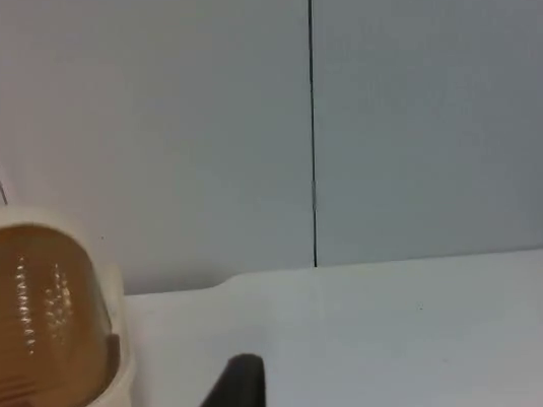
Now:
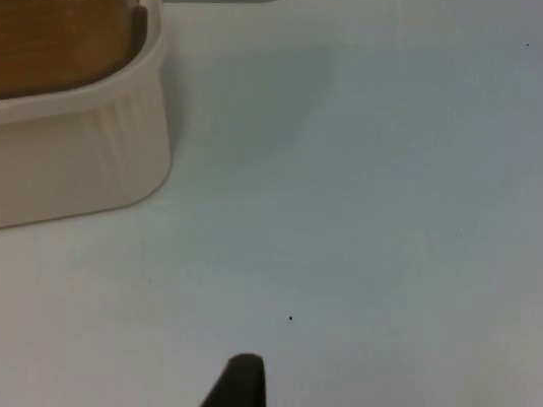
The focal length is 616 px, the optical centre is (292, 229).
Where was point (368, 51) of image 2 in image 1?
[297, 324]
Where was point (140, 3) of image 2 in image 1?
[113, 330]
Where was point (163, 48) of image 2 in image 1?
[133, 367]
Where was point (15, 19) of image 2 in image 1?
[18, 369]
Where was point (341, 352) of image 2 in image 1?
out of view
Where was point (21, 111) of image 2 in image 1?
out of view
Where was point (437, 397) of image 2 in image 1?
out of view
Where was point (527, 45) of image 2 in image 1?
[421, 308]
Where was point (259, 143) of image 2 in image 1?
out of view
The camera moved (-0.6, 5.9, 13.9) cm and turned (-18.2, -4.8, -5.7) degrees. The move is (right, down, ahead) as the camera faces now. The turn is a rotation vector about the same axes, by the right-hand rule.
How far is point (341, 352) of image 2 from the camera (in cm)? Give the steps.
In image 1: out of view, so can't triangulate
Estimated depth ~ 43.1 cm
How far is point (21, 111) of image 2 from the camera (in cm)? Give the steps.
In image 1: out of view, so can't triangulate
Estimated depth ~ 39.8 cm
